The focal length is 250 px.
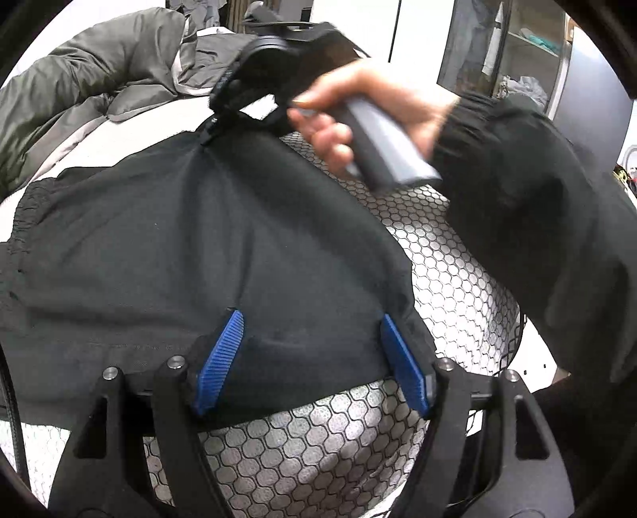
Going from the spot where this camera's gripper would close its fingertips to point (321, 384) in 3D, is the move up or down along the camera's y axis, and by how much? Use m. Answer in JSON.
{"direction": "down", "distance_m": 0.032}

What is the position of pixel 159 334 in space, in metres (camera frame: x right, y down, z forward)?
(-0.083, 0.043, 0.109)

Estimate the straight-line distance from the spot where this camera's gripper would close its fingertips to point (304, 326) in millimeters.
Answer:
6

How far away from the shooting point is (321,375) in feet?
0.376

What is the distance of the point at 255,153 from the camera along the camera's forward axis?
196 millimetres

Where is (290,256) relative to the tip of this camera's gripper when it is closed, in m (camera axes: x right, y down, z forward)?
(-0.013, -0.033, 0.028)

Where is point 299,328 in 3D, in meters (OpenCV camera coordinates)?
(-0.006, 0.041, 0.130)

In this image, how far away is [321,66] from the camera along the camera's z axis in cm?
13.9

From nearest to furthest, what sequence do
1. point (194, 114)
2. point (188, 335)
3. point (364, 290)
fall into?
point (188, 335), point (364, 290), point (194, 114)

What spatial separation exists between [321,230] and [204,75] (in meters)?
0.646

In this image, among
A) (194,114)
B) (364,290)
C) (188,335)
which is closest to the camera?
(188,335)

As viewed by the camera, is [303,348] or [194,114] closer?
[303,348]

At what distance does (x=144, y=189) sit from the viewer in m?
0.175

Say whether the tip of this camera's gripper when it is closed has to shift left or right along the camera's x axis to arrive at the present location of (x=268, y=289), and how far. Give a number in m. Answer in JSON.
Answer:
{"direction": "left", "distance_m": 0.026}

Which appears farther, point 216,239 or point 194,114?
point 194,114

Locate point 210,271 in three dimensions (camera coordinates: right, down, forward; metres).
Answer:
(-0.063, 0.010, 0.143)

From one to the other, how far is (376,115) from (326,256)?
3.69 inches

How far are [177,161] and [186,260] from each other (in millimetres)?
123

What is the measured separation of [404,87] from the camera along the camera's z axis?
10.6 centimetres

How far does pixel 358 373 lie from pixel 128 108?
67.8cm

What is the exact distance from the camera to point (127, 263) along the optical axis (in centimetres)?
13.3

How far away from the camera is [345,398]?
0.106 m

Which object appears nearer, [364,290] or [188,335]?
[188,335]

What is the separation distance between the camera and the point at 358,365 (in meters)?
0.117

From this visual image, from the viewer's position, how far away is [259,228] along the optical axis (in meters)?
0.169

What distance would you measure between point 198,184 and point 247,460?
200 millimetres

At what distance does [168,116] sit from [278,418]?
1.793ft
